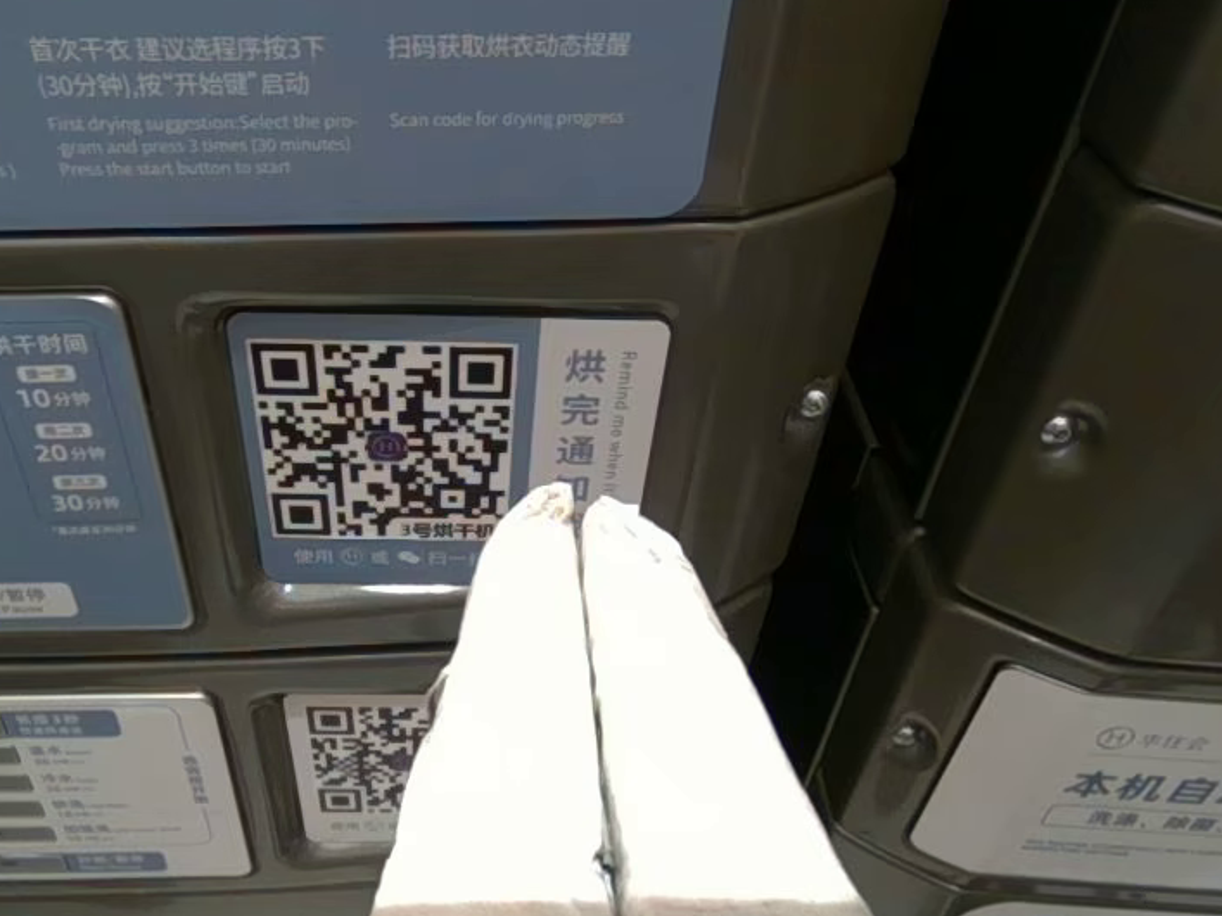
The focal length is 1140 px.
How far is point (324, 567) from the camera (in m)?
0.302
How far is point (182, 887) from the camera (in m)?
0.413
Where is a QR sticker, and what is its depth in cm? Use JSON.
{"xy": [382, 412], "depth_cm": 26.6}
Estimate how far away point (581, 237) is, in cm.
23.4
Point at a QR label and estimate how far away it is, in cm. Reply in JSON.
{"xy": [353, 731], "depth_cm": 35.6}
